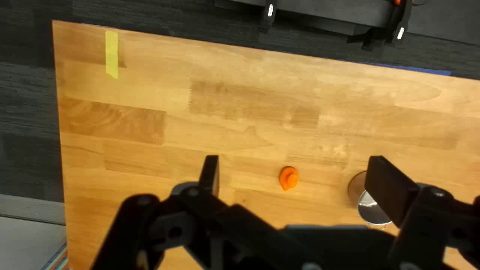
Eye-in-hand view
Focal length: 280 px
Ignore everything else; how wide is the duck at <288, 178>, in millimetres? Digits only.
44
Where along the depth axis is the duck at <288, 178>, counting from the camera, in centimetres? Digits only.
58.8
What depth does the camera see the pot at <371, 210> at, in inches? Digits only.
23.8
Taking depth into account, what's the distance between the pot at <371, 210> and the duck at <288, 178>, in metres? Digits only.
0.199
